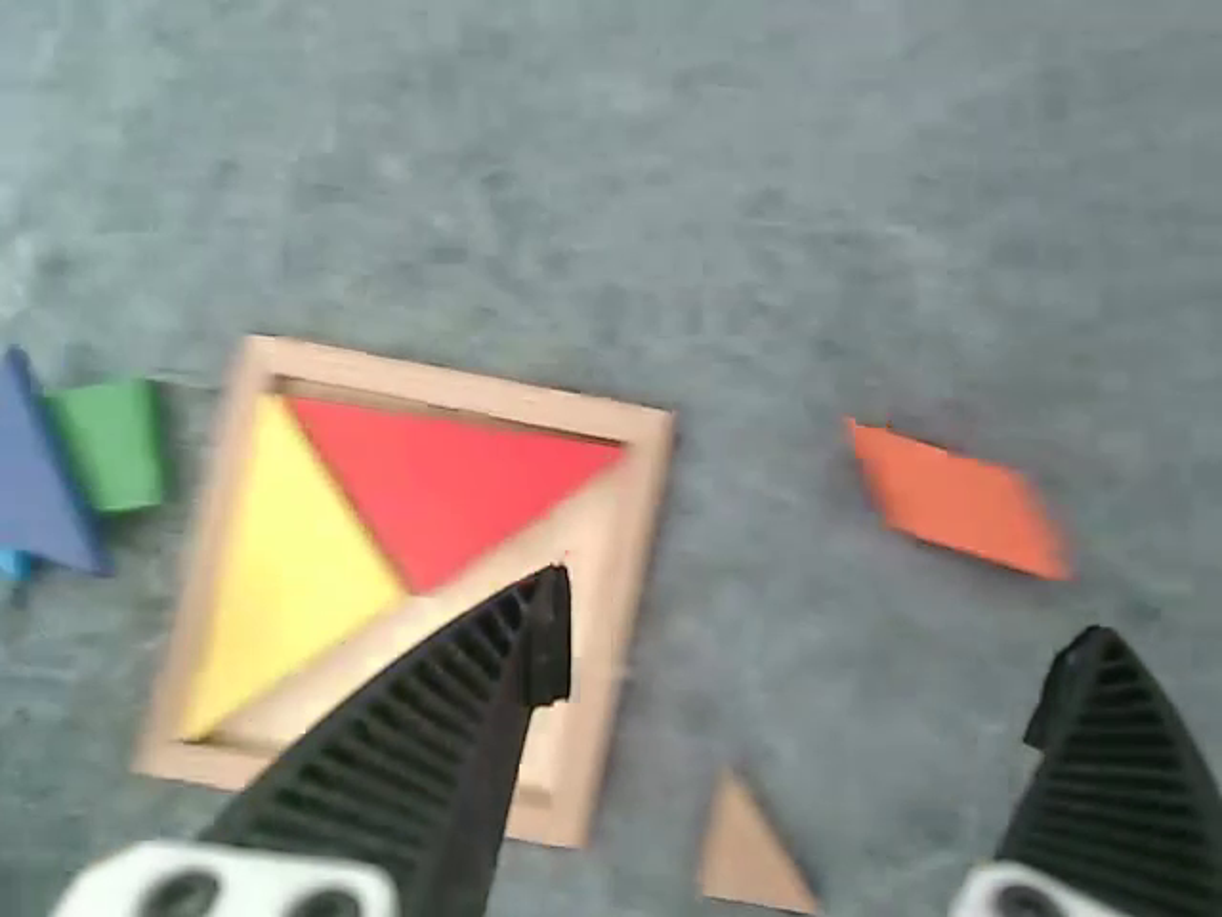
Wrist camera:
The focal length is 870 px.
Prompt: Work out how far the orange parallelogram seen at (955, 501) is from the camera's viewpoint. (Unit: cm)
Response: 24.7 cm.

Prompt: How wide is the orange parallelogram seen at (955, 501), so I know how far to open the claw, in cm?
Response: 2.9 cm.

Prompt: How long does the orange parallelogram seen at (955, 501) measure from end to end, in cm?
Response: 6.2 cm.

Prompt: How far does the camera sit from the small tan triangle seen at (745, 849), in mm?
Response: 243 mm.

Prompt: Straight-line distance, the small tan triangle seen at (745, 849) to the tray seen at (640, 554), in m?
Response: 0.087 m.

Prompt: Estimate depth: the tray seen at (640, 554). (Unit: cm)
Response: 24.8 cm.

